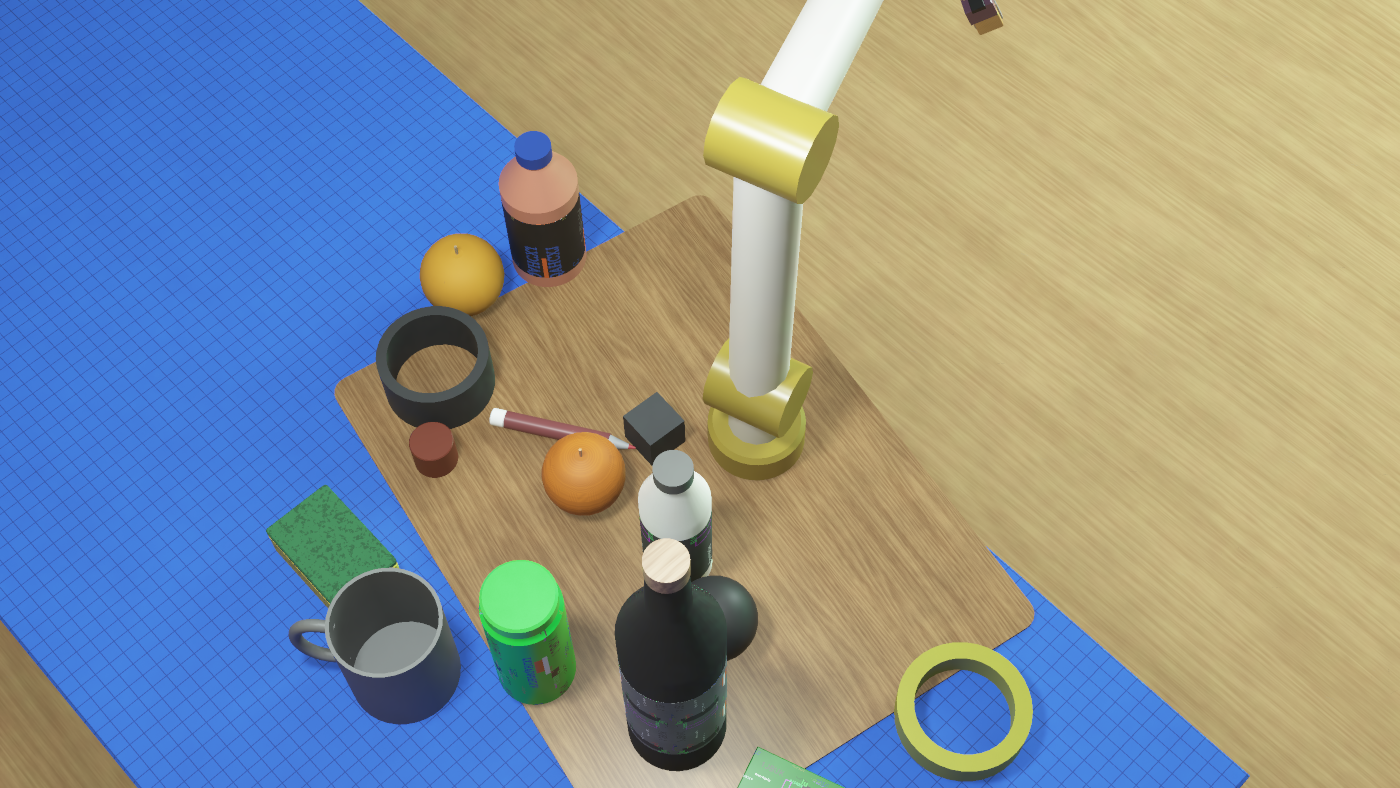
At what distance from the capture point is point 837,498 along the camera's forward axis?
1.437 metres

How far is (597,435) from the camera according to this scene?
1410 millimetres

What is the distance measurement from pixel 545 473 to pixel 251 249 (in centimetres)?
37.9

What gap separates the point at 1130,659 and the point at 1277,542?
0.924ft

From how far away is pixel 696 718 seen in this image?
4.042 feet

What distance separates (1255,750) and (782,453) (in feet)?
3.807

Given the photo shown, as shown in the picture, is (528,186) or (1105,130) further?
(1105,130)

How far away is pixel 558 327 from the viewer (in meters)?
1.522

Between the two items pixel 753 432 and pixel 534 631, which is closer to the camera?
pixel 534 631

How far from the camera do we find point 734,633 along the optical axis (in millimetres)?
1321

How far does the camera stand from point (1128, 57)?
9.389ft

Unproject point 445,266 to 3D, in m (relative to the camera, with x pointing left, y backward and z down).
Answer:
(0.214, -1.477, -0.107)

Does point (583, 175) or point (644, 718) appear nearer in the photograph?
point (644, 718)

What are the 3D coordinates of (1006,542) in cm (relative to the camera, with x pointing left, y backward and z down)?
(-42.6, -243.3, 20.6)

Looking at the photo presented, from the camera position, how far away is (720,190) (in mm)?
2738

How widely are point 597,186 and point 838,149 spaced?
0.386 metres

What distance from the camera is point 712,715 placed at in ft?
4.103
